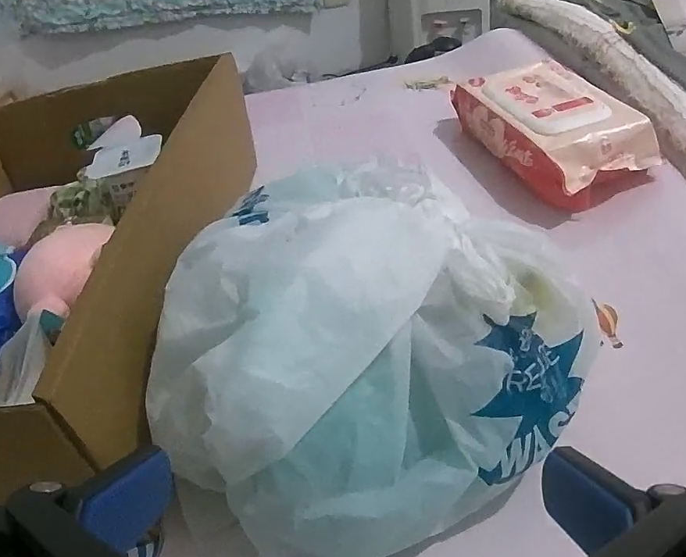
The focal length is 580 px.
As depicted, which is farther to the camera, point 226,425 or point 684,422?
point 684,422

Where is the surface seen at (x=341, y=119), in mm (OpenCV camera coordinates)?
(-2, -174, 617)

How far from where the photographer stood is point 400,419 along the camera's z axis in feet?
0.704

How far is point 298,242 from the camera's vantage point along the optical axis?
238 mm

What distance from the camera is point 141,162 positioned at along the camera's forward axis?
434 millimetres

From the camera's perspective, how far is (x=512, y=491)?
248mm

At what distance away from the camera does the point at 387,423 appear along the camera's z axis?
0.213 m

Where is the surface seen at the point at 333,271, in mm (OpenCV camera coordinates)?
(-4, -3, 223)

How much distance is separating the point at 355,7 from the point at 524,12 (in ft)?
4.080

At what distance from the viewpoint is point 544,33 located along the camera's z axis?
2.138 ft

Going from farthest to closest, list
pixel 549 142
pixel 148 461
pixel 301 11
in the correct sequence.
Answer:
pixel 301 11 → pixel 549 142 → pixel 148 461

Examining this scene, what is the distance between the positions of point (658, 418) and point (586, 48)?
462 mm

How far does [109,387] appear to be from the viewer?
219 mm

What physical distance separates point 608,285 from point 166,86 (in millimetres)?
384

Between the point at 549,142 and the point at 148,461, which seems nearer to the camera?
the point at 148,461

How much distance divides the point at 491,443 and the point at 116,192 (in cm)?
34.7

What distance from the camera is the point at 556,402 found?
230 mm

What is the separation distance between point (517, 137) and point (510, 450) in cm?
29.0

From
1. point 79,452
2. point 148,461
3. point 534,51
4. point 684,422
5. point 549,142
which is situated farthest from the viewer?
point 534,51

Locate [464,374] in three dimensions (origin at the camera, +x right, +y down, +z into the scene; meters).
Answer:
(0.046, 0.036, 0.215)

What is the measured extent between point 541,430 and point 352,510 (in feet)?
0.278

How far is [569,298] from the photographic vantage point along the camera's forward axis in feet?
0.830
